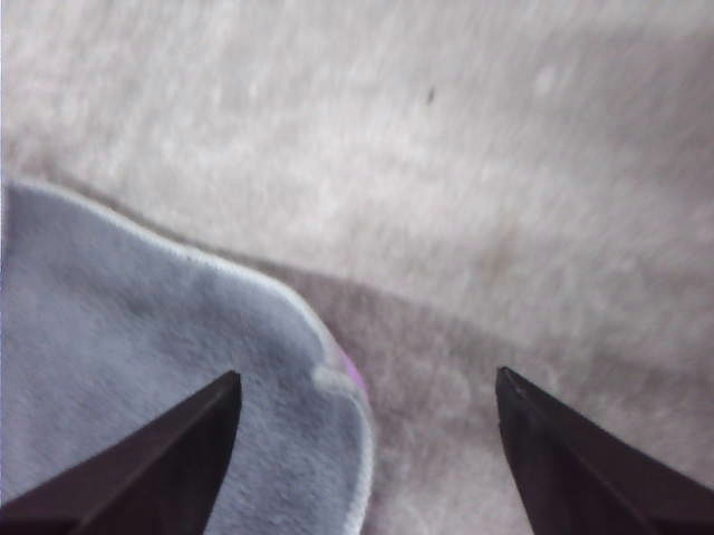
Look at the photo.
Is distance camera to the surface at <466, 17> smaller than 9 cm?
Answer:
nope
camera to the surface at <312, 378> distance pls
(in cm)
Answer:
roughly 16.9 cm
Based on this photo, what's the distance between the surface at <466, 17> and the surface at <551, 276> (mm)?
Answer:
roughly 98 mm
